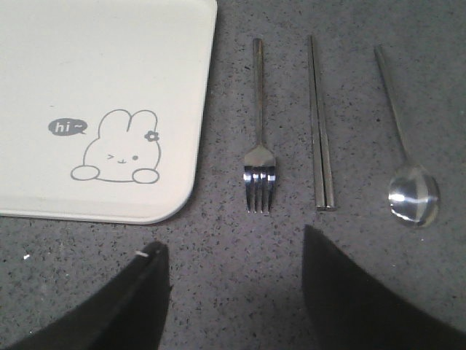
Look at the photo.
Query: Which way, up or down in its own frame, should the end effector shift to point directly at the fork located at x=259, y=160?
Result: Down
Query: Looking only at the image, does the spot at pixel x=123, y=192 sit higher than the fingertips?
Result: Yes
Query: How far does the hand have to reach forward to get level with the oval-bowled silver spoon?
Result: 15 centimeters
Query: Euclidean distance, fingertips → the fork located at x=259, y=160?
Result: 16 centimeters
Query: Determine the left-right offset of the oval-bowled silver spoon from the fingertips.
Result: Right: 13 centimeters
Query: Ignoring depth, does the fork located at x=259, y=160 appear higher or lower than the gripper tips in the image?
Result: Higher
